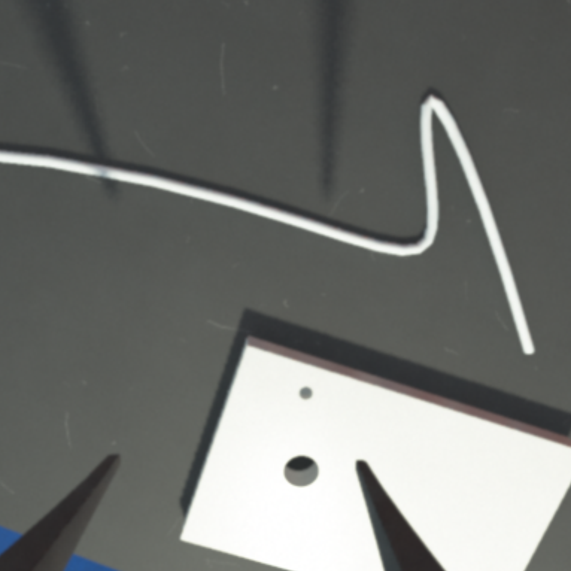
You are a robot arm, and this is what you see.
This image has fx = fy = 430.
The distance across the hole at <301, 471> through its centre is 2 cm.
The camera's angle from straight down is 11°.
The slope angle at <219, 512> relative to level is 0°.
